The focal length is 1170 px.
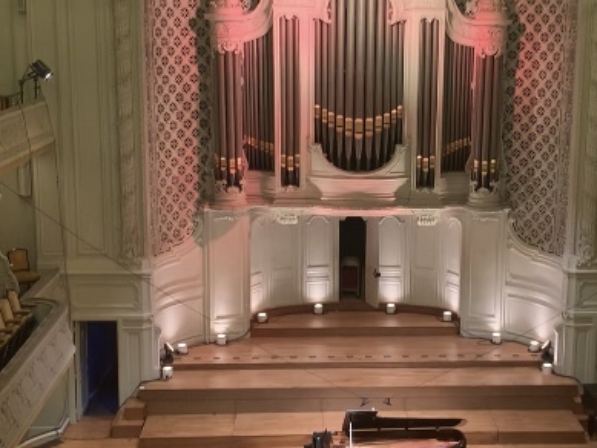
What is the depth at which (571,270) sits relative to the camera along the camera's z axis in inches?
564

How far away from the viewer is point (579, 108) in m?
13.9

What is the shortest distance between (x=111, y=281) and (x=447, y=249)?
4645 millimetres

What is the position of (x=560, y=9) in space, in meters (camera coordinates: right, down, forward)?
(3.24, -2.65, 14.20)

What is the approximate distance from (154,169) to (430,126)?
3558 mm

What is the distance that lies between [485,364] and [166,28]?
573cm

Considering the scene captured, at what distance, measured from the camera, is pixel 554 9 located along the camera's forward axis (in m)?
14.3

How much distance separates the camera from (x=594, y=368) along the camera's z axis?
47.6 feet

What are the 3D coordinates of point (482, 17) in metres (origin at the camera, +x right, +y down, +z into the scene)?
(2.31, -2.60, 14.53)

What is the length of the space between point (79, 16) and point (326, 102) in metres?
3.27

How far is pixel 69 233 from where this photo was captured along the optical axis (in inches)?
552

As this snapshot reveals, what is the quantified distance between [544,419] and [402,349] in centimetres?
218

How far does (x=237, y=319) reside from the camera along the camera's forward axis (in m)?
15.4

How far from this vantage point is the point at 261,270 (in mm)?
15963

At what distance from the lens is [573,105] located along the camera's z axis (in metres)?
14.0

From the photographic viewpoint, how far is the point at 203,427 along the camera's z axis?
13.7 m

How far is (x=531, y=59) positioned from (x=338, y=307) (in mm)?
4369

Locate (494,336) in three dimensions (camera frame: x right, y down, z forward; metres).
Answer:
(2.62, 1.50, 15.39)
